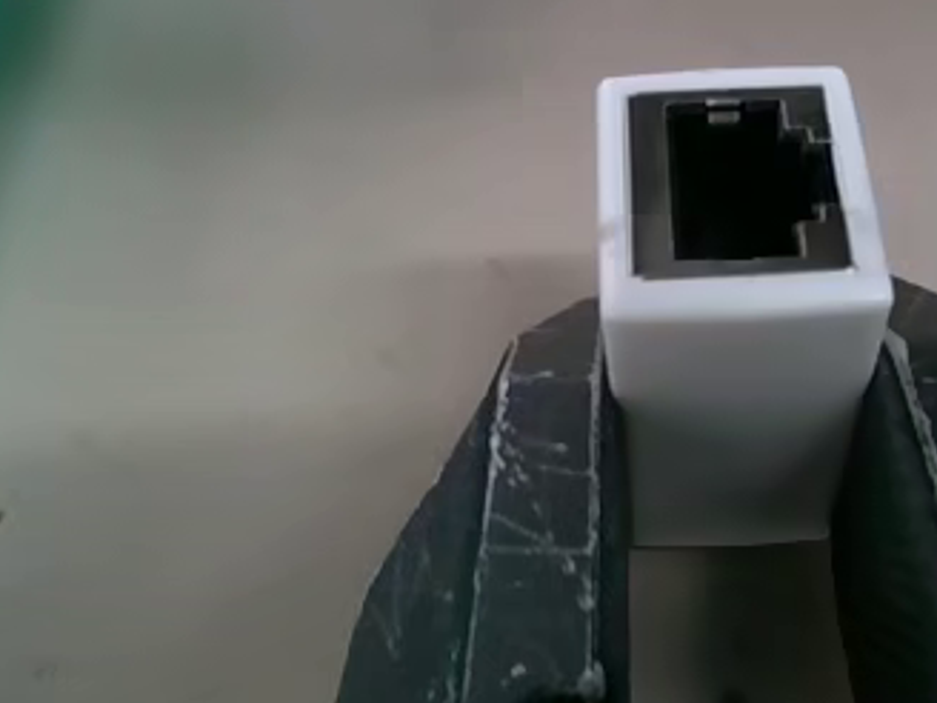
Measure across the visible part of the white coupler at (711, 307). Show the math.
True size ~ 1.8 cm
Endpoints: (604, 315), (889, 296)
Apparent size = sqrt((889 - 604)**2 + (315 - 296)**2) = 286 px
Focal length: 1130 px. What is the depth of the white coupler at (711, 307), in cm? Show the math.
Distance = focal length * true size / apparent size = 1130 * 1.8 / 286 = 7.1 cm
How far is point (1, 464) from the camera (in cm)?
10.2
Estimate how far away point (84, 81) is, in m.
0.13
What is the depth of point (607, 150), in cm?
8.3
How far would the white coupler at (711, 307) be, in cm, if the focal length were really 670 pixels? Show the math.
Distance = focal length * true size / apparent size = 670 * 1.8 / 286 = 4.2 cm
